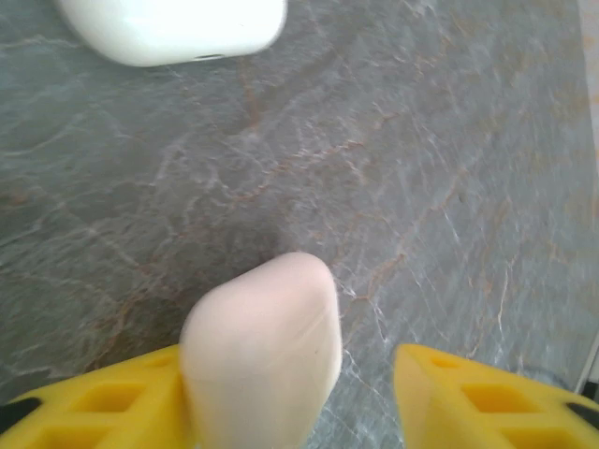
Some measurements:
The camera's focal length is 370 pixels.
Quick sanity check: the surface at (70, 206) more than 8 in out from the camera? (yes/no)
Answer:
no
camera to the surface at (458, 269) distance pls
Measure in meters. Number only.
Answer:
0.20
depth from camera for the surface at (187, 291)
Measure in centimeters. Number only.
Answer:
10
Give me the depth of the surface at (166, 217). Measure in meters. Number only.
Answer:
0.10
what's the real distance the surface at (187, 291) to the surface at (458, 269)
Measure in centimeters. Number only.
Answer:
16
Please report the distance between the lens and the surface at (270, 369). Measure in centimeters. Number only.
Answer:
7
